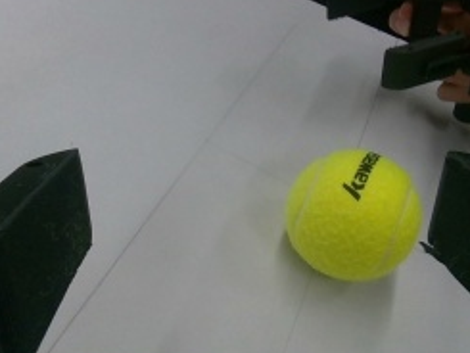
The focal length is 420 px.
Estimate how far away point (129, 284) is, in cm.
19.8
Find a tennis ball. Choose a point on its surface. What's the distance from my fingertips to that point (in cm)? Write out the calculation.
Where the fingertips would meet: pixel (251, 191), depth: about 10.8 cm
Tennis ball: pixel (353, 213), depth: about 18.5 cm
Forward = object depth - fingertip depth = 18.5 - 10.8 = 7.7 cm
Right of the fingertips: about 4.9 cm
Down from the fingertips: about 0.7 cm
Straight-line distance = sqrt(forward^2 + right^2 + down^2) = sqrt(7.7^2 + 4.9^2 + 0.7^2) = 9.2 cm
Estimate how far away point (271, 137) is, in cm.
28.9
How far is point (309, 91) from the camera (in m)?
0.336
